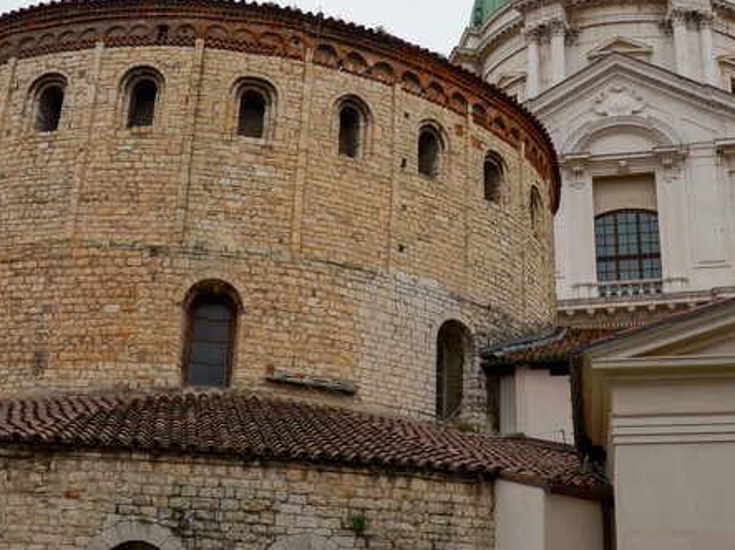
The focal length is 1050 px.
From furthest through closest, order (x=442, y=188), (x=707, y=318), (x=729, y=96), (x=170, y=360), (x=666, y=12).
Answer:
(x=666, y=12) > (x=729, y=96) > (x=442, y=188) > (x=170, y=360) > (x=707, y=318)

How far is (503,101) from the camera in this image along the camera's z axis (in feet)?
69.3

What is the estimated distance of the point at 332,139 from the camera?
18176mm

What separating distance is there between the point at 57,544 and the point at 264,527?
246 cm

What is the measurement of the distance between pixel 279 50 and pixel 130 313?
5.34m

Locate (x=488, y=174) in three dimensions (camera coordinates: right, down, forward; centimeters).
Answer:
(243, -201, 2090)

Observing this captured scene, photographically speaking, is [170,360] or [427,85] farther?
[427,85]

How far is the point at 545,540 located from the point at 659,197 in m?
21.3

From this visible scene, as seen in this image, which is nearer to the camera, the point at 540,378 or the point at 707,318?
the point at 707,318

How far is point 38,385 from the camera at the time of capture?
1604cm

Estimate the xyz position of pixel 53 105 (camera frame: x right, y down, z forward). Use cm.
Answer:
(-543, -297, 1862)

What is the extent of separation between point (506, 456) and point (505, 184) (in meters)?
7.09

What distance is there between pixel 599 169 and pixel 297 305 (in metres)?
19.3

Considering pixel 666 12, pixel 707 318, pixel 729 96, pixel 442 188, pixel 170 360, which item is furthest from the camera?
pixel 666 12

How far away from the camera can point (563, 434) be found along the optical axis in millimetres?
18900

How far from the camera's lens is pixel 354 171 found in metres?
18.2

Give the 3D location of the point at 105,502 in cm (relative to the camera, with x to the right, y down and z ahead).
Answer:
(-320, 279, 1328)

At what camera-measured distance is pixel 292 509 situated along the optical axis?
44.7ft

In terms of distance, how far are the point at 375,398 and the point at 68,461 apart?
5.26 metres

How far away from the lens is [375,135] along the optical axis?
18.7 metres

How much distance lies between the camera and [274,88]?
59.6ft

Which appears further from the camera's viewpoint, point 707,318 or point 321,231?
point 321,231

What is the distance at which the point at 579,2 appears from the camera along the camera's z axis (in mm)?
40644
